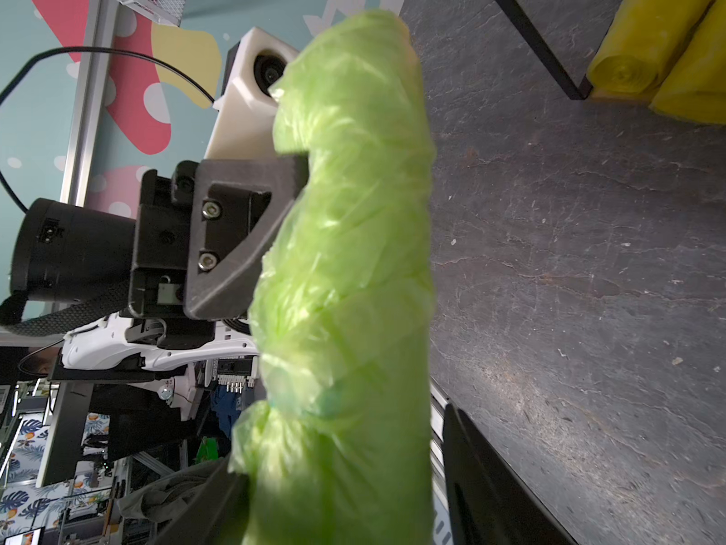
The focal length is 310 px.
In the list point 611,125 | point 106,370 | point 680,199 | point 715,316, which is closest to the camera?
point 715,316

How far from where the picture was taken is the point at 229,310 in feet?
0.41

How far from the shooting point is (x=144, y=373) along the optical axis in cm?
36.1

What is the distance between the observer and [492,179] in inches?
14.64

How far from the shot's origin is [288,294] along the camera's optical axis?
0.242 feet

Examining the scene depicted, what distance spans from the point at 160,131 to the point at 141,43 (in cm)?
11.8

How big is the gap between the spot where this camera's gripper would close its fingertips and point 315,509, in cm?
3.2

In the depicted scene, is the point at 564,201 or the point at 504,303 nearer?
the point at 564,201

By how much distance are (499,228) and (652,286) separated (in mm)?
143

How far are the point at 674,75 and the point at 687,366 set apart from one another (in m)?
0.20

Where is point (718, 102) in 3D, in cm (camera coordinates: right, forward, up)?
(24.0, 20.6, 10.7)

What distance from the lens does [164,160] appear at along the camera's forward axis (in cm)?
52.7

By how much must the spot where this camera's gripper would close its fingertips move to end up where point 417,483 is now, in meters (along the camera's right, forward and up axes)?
(0.013, -0.024, 0.002)

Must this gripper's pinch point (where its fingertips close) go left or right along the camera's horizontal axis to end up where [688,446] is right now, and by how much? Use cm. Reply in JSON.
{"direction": "right", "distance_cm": 23.2}

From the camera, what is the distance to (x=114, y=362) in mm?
342

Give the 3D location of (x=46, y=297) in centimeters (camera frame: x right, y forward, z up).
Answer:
(-17.1, 16.2, -1.3)

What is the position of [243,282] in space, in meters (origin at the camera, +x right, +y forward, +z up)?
(-0.044, 0.112, -0.003)

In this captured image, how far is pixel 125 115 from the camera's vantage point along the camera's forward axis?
476 millimetres

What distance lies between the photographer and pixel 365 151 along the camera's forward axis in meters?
0.08

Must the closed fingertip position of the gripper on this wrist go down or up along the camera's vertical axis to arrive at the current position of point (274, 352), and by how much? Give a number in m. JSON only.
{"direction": "up", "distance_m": 0.030}

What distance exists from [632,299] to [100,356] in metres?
0.53

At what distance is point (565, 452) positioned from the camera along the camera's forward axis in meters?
0.28

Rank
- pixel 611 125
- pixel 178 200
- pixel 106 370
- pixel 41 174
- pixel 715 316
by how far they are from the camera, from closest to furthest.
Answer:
pixel 178 200, pixel 715 316, pixel 611 125, pixel 106 370, pixel 41 174

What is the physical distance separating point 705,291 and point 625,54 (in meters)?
0.17

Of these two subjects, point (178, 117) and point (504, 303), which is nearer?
point (504, 303)

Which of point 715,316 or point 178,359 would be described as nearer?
point 715,316

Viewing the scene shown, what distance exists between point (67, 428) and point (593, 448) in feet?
3.30
